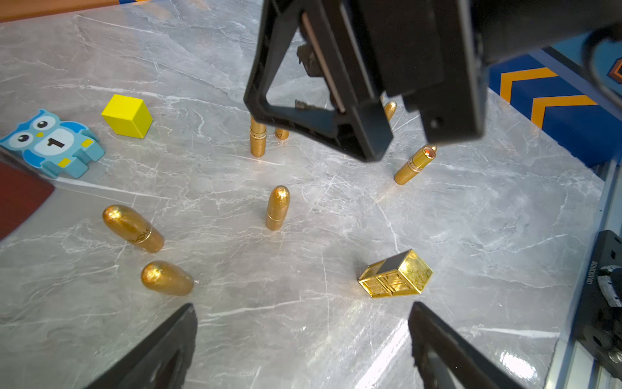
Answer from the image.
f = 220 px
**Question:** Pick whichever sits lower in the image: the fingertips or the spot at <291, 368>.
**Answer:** The spot at <291, 368>.

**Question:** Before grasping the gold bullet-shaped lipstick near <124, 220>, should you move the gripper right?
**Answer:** No.

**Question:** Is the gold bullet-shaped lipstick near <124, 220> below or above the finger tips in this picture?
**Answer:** Above.

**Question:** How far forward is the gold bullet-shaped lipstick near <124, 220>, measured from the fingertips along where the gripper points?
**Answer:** About 6.2 centimetres.

